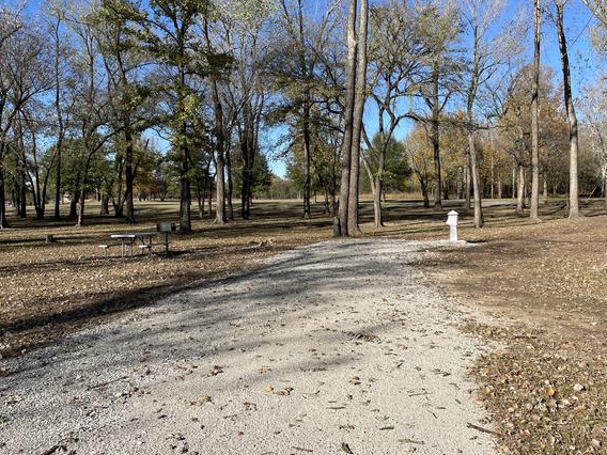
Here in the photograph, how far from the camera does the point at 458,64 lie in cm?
2064

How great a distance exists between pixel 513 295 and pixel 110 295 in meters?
6.49

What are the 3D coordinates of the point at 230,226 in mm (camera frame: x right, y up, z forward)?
(-3840, 29, 25360)

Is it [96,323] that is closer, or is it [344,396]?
[344,396]

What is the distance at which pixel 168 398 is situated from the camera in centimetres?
383

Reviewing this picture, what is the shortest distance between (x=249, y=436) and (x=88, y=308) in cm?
473

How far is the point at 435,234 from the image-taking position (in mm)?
18395

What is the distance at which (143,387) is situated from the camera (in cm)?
408

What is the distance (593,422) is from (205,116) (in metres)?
29.2

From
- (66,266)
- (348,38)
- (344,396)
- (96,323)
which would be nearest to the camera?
(344,396)

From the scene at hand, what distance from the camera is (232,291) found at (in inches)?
320

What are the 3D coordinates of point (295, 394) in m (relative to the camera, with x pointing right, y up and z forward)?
(-0.07, -1.35, 3.92)

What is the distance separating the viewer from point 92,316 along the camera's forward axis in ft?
21.6

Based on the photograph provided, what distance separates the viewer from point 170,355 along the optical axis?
4908 mm

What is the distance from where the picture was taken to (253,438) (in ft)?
10.5

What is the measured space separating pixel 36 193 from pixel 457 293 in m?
40.3

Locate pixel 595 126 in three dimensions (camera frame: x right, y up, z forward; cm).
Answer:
(1999, 691, 3377)

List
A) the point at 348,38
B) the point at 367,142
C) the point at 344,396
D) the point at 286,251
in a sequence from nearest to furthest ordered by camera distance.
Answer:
the point at 344,396 → the point at 286,251 → the point at 348,38 → the point at 367,142

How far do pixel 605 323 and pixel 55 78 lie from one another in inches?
1304

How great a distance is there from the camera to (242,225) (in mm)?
26216

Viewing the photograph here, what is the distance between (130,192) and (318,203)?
36.4m

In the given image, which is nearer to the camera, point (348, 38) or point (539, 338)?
point (539, 338)

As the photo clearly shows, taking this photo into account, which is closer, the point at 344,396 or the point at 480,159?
the point at 344,396
